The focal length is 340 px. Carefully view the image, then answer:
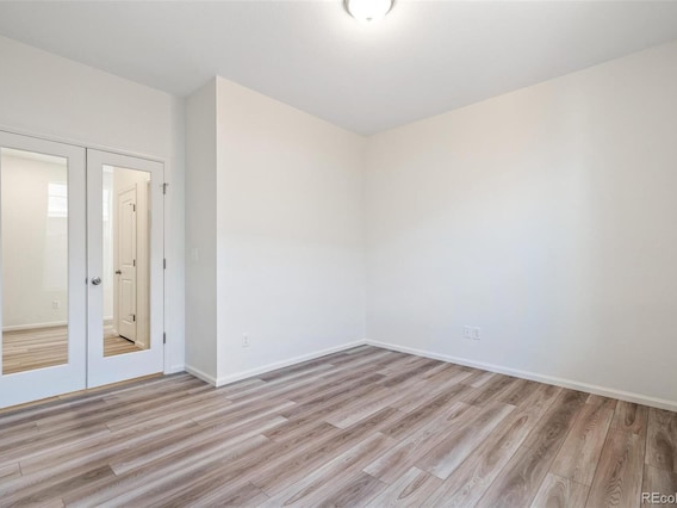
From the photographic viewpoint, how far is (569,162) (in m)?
3.18

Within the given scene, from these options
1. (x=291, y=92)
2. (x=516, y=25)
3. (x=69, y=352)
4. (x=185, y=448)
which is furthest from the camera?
(x=291, y=92)

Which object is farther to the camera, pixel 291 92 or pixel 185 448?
pixel 291 92

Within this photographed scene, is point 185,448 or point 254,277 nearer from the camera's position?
point 185,448

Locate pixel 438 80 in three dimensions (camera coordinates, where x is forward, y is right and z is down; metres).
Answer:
(3.34, 0.96, -1.68)

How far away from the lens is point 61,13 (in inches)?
95.7

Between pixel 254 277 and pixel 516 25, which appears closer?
pixel 516 25

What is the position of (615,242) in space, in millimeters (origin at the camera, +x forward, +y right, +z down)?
(2936, 2350, -96)

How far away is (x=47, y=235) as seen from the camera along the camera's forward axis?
114 inches

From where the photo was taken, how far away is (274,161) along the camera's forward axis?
3786 mm

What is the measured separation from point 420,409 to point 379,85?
3.02m

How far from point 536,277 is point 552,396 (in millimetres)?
1078

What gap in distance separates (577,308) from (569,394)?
0.76m

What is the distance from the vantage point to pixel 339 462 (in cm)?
203

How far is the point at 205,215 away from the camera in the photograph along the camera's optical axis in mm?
3432

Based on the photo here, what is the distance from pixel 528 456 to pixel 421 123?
11.8 feet

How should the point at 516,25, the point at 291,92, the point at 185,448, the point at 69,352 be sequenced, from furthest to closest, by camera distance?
the point at 291,92 → the point at 69,352 → the point at 516,25 → the point at 185,448

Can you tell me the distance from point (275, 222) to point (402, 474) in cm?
267

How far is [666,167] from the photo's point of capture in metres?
2.73

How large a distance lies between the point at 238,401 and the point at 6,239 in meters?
2.24

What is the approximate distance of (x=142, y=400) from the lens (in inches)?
114

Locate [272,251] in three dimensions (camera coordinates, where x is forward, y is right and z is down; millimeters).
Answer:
(3768, -727, -33)

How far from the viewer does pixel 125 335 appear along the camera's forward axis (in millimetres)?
3370
